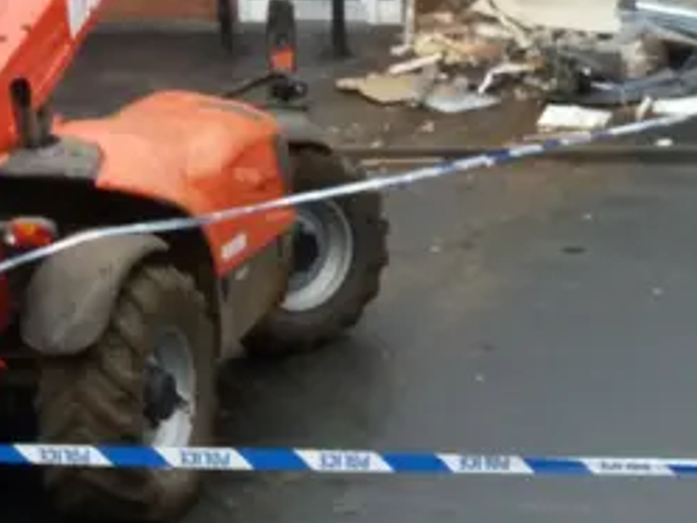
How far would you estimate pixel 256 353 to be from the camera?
11219mm

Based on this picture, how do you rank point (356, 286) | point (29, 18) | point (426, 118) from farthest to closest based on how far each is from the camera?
point (426, 118)
point (356, 286)
point (29, 18)

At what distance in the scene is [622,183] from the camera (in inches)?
581

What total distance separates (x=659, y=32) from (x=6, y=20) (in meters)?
8.43

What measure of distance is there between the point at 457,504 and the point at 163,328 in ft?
4.70

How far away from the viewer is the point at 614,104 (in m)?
16.5

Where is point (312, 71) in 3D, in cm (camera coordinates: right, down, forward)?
(-30, -154, 1824)

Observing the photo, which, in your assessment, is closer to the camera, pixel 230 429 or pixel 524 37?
pixel 230 429

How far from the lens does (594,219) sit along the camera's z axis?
1388 cm

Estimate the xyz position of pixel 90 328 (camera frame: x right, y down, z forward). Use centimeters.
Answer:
(-97, 25, 854)

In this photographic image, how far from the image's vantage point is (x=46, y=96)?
9449 mm

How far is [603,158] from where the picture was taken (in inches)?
606

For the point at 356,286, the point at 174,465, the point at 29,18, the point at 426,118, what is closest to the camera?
the point at 174,465

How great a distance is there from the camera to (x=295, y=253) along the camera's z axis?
11.4 meters

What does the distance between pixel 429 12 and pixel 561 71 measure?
3017mm

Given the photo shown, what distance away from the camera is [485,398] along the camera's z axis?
10.6m

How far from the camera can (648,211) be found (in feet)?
46.0

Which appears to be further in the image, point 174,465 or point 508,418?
point 508,418

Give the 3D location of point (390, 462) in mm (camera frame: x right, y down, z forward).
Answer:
(143, 682, 7659)

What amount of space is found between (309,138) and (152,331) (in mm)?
2400

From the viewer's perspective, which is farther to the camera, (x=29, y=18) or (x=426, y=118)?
(x=426, y=118)

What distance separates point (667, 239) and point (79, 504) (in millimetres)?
5525

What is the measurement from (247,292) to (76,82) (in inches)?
326
